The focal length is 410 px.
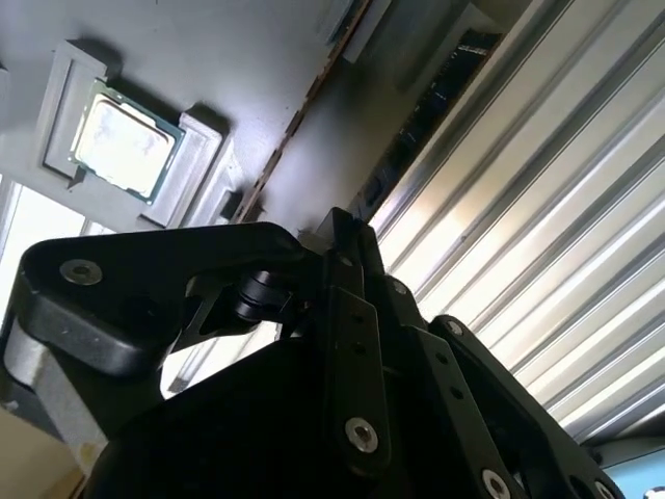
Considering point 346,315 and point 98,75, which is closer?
point 346,315

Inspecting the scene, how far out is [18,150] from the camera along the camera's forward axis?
17.4cm

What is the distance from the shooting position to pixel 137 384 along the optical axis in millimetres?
69

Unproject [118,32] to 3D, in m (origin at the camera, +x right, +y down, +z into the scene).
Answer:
(-0.080, -0.081, 0.153)

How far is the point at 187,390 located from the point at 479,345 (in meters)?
0.08

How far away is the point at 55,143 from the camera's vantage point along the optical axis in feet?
0.54

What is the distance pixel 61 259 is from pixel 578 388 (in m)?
0.28

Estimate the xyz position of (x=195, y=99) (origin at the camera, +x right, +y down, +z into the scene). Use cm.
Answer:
(-5.4, -6.0, 16.4)

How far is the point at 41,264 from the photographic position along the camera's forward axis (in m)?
0.07

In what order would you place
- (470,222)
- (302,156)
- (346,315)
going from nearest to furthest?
(346,315) < (302,156) < (470,222)

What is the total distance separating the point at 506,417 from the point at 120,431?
0.08 meters

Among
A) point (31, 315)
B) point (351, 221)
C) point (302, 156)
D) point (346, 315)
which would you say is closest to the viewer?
point (31, 315)

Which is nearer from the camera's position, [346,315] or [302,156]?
[346,315]

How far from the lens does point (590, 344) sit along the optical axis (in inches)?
9.05

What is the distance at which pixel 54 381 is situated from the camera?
0.214ft

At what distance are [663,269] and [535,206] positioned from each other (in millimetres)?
80

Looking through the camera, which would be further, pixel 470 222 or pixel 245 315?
pixel 470 222

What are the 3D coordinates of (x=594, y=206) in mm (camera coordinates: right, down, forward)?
(123, -20, 190)

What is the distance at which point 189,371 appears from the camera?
0.807ft

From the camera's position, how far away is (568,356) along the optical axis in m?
0.23

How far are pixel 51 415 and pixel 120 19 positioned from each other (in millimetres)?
144

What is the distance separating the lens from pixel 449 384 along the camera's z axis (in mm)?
82

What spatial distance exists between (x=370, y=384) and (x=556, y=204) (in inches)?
6.27
